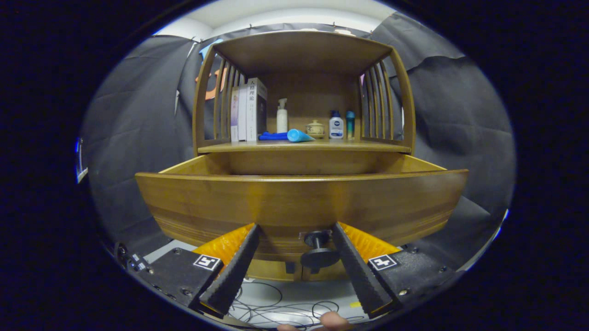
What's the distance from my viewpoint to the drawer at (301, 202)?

5.1 inches

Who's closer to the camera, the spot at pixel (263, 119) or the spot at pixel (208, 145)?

the spot at pixel (208, 145)

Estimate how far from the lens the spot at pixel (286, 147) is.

11.4 inches

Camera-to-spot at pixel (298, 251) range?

6.0 inches

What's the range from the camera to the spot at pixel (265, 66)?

18.1 inches

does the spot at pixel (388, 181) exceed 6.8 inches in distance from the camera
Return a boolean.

false

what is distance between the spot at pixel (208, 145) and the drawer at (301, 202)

13.0 inches

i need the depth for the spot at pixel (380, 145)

12.6 inches

